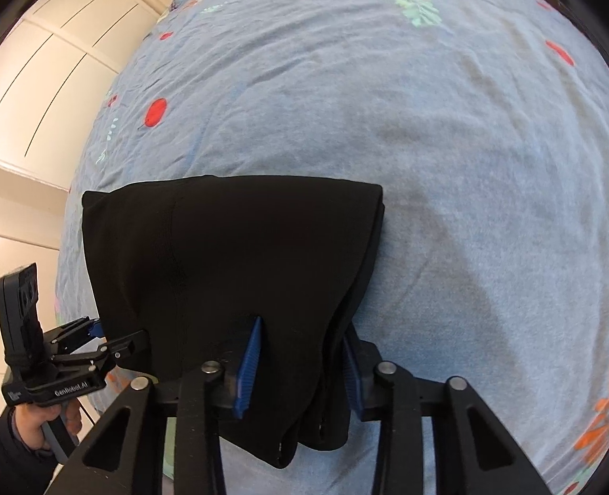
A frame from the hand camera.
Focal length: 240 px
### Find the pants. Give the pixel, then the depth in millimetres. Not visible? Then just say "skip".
[234, 249], 126 mm

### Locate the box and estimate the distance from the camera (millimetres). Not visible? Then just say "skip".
skip

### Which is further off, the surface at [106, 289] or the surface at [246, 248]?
the surface at [106, 289]

